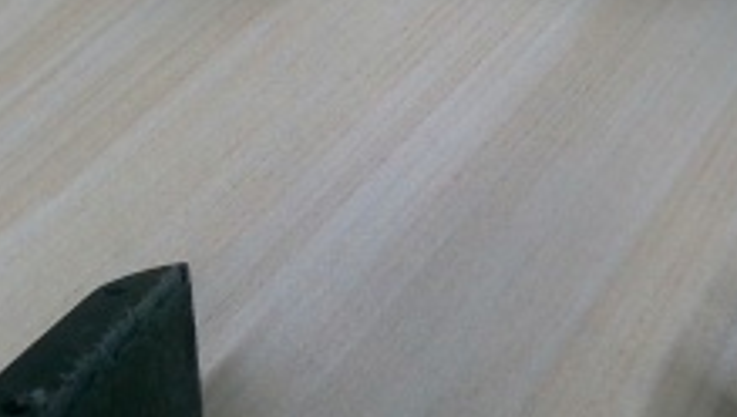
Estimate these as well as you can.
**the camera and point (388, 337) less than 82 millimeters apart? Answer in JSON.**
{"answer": false}

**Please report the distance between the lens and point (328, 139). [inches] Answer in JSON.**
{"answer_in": 5.1}

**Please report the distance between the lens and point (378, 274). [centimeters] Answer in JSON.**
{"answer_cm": 11.4}

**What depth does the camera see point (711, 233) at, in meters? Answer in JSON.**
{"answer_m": 0.114}

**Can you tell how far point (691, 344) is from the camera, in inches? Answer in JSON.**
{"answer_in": 4.1}

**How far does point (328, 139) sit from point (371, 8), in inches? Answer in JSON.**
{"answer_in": 1.3}

